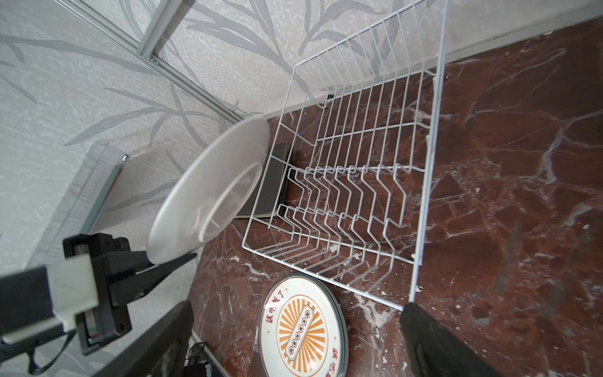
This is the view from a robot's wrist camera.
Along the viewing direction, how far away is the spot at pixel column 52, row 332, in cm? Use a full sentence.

The distance between the lens and the spot at pixel column 52, row 332 is 19.3 cm.

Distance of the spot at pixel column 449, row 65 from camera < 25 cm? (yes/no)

no

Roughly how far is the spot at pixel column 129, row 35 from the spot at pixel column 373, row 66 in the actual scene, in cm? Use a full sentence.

Measured point to point, the spot at pixel column 129, row 35 and the spot at pixel column 373, row 66 are 71.8 cm apart.

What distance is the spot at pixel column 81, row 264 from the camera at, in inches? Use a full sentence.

Measured from the camera, the spot at pixel column 81, row 264 is 6.5 in away.

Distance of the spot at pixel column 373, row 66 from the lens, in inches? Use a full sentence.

From the lens, the spot at pixel column 373, row 66 is about 20.0 in away.

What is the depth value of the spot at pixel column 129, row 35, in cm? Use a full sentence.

The spot at pixel column 129, row 35 is at a depth of 64.1 cm.

